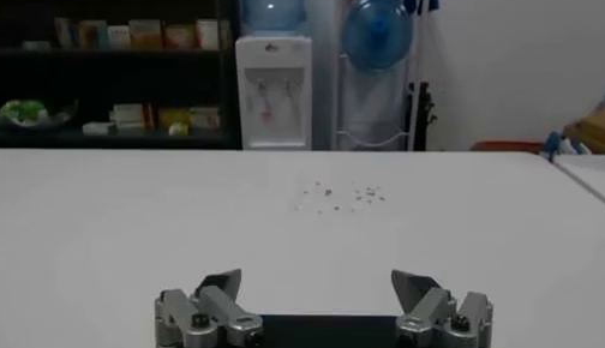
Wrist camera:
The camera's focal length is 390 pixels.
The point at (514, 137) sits 201.1 centimeters from the camera.
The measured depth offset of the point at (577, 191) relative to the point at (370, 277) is 15.0 centimeters.
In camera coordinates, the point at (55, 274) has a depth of 36.1 centimeters.
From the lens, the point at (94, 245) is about 40.4 centimeters away.
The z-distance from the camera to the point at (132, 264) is 37.5 centimeters.
